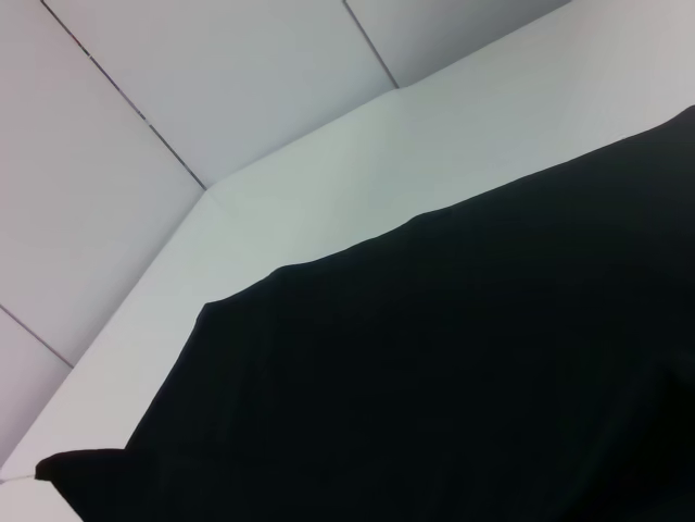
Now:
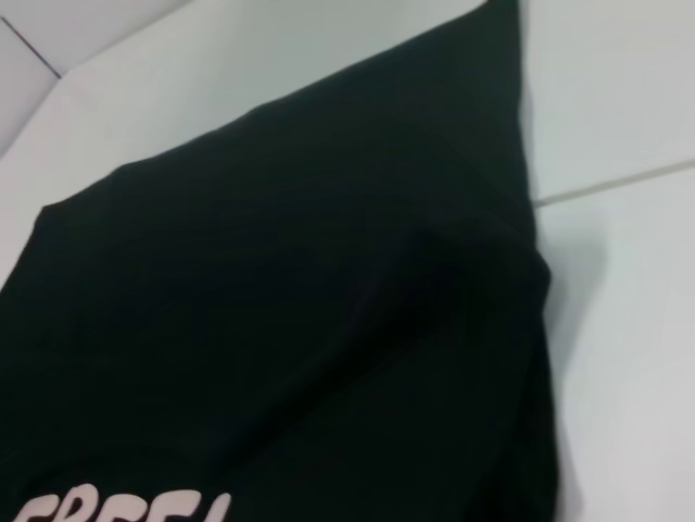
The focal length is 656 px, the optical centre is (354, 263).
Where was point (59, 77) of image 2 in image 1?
[205, 189]
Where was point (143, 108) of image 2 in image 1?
[295, 218]
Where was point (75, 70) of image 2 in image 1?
[221, 182]
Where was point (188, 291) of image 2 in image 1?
[365, 410]
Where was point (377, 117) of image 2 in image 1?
[567, 229]
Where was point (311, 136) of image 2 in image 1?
[488, 247]
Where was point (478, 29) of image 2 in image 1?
[676, 138]
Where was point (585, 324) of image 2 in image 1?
out of view
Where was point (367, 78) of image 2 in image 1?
[547, 188]
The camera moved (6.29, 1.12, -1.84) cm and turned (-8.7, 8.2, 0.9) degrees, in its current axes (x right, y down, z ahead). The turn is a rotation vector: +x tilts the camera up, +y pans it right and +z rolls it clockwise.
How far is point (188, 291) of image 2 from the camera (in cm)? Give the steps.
In image 1: (365, 410)
Lens distortion: small
Without the rotation = (365, 410) rotated by (8.7, -8.2, -0.9) degrees = (273, 309)
Parallax in x = 273 - 188 = 85 px
Pixels from centre = 273 - 354 = -81 px
Depth = (focal length × move right - pixels from centre × move ahead) / parallax = (656 × 6.29 - (-81) × (-1.84)) / 85 = (4126.24 - 149.04) / 85 = 3977.2 / 85 = 46.8 cm
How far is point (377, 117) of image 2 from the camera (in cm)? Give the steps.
In image 1: (567, 229)
Lens distortion: small
Without the rotation = (567, 229) rotated by (8.7, -8.2, -0.9) degrees = (469, 128)
Parallax in x = 469 - 377 = 92 px
Pixels from centre = 469 - 354 = 115 px
Depth = (focal length × move right - pixels from centre × move ahead) / parallax = (656 × 6.29 - 115 × (-1.84)) / 92 = (4126.24 - (-211.6)) / 92 = 4337.84 / 92 = 47.2 cm
